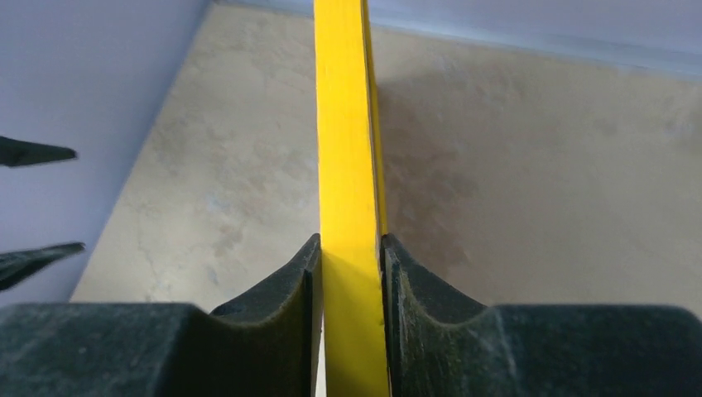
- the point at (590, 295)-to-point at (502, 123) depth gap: 2.8 in
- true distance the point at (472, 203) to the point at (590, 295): 6.0 in
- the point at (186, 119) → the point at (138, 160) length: 5.1 in
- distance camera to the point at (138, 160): 26.6 in
